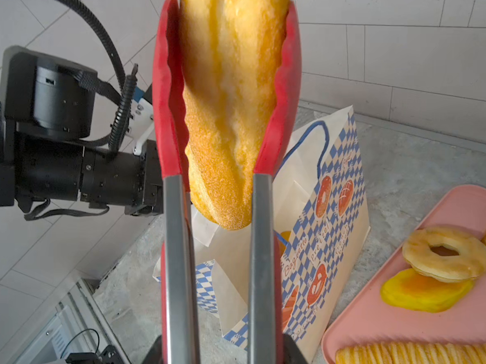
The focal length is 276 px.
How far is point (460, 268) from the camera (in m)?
0.38
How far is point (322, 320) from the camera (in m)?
0.41
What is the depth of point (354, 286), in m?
0.47
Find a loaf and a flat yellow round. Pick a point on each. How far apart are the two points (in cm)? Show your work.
Loaf: pixel (235, 77), depth ~ 11.6 cm
Flat yellow round: pixel (424, 289), depth ~ 39.7 cm
Offset in the image plane ~ 33.6 cm
Depth offset = 39.7 - 11.6 = 28.1 cm
Total distance = sqrt(offset in the image plane**2 + depth offset**2) = sqrt(33.6**2 + 28.1**2) = 43.8 cm
